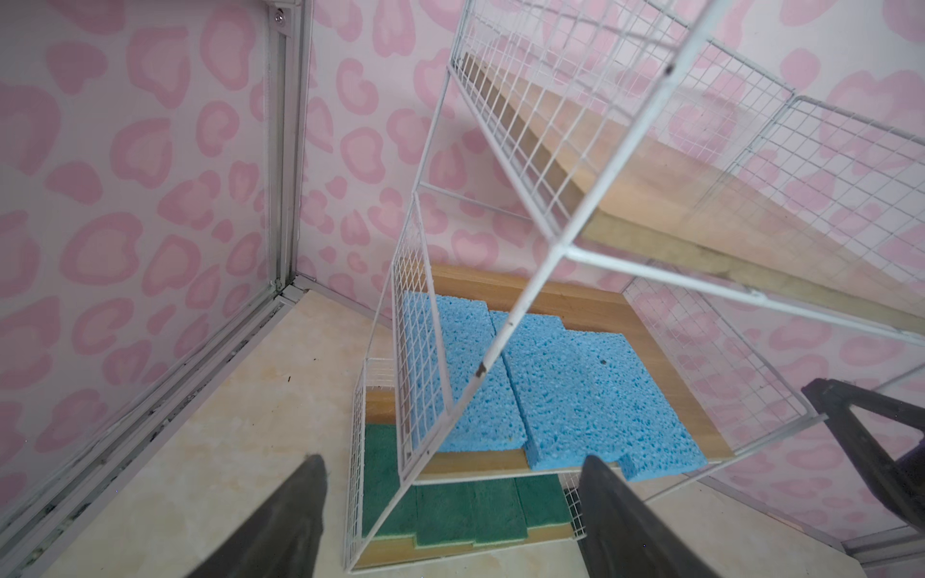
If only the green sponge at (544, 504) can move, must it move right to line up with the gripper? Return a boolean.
false

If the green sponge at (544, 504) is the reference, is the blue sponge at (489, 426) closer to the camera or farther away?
closer

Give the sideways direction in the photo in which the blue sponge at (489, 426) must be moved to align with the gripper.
left

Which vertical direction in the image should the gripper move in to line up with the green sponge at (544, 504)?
down

